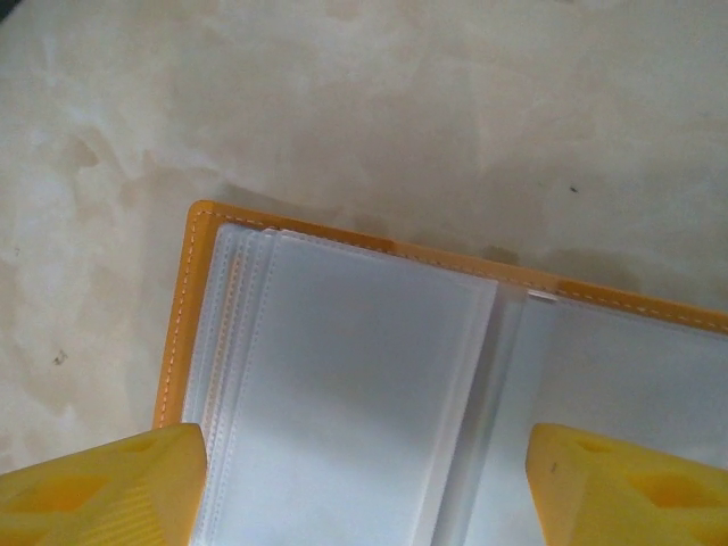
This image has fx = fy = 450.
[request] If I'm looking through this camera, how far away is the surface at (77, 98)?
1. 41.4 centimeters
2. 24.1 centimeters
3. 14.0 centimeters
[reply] 3
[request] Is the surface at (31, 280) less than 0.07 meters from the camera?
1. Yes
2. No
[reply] 2
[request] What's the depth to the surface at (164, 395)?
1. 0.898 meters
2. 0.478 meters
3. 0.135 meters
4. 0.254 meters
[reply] 3
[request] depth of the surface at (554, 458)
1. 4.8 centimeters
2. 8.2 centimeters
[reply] 2
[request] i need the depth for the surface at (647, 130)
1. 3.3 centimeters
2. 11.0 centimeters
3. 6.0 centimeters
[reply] 2
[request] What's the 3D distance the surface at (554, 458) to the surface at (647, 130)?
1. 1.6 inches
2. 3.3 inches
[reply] 2
